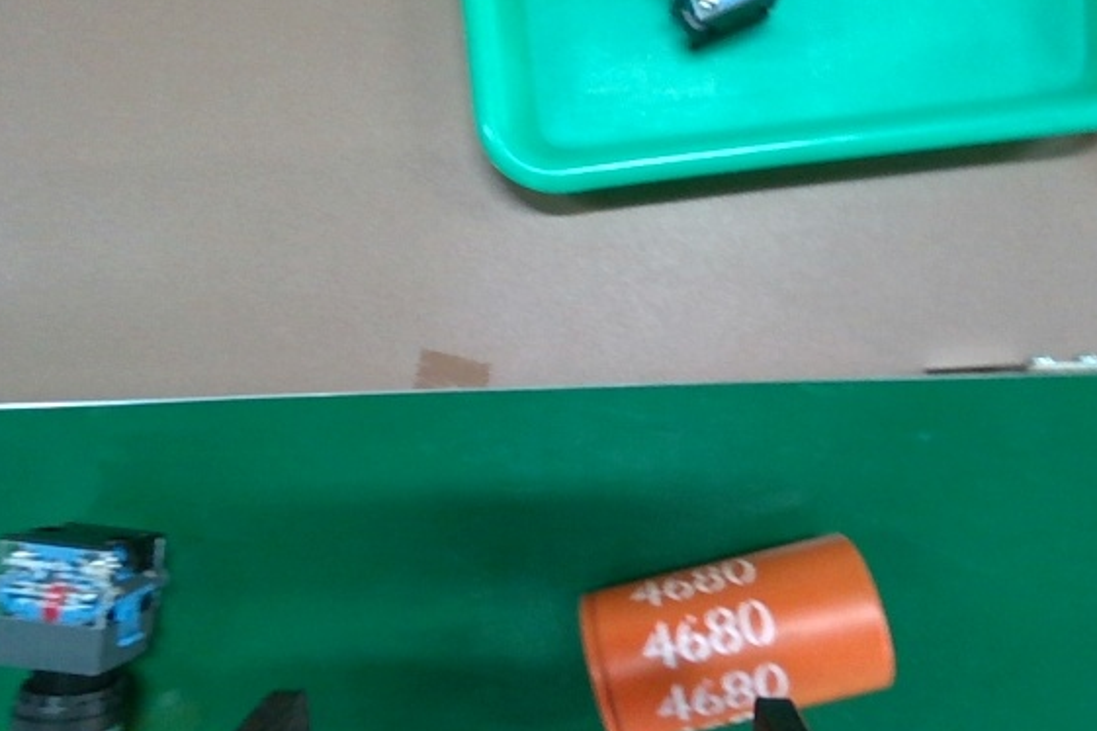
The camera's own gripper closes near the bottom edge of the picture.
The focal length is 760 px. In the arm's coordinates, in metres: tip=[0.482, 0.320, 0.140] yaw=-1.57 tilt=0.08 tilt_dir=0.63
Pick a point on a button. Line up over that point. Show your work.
Button: pixel (65, 644)
Going straight down, the gripper lands at: (562, 616)
Gap right in the picture ~ -0.146 m
Gap up in the picture ~ -0.002 m
Picture right, in the arm's axes = (cos(yaw), sin(yaw)) = (cos(-1.57), sin(-1.57)) = (0.001, -1.000)
Picture up, in the arm's axes = (-sin(yaw), cos(yaw)) = (1.000, 0.001)
Move = gap right * picture right + gap up * picture up = -0.146 * (0.001, -1.000) + (-0.002) * (1.000, 0.001) = (-0.002, 0.146) m
New position = tip + move = (0.482, 0.320) + (-0.002, 0.146) = (0.480, 0.466) m
Distance to move = sqrt((-0.002)**2 + 0.146**2) = 0.146 m
Lined up to begin with (within 0.02 m)? 0.146 >= 0.02, so no
